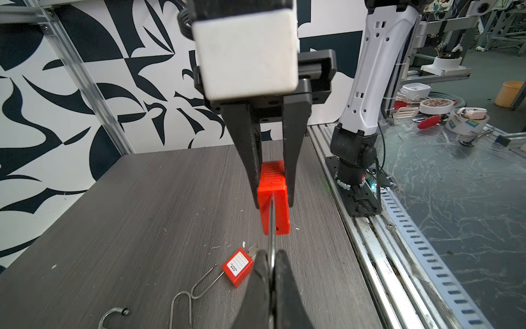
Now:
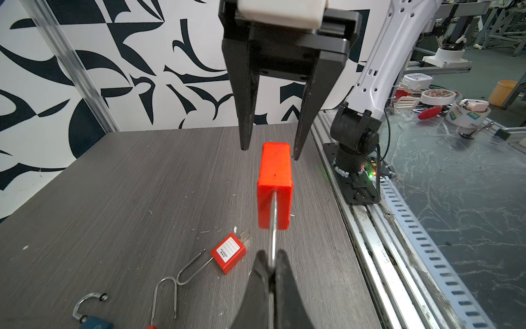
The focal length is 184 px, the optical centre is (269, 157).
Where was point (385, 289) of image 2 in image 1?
[389, 299]
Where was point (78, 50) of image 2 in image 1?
[99, 82]
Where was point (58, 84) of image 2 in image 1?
[81, 114]
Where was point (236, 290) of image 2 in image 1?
hidden
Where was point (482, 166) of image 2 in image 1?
[483, 174]
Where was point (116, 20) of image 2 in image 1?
[132, 56]
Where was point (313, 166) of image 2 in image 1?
[316, 180]
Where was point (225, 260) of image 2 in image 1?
[235, 274]
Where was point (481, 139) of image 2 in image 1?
[481, 146]
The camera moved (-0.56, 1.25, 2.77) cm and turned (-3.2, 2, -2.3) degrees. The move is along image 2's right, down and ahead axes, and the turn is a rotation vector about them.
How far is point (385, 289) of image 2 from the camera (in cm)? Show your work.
Match in image 1: (389, 299)
Lens distortion: small, but non-square pixels can throw off triangulation
Depth ≈ 27.6 cm
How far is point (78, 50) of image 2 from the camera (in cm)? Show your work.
Match in image 1: (99, 82)
Lens distortion: small, but non-square pixels can throw off triangulation
Depth ≈ 55.5 cm
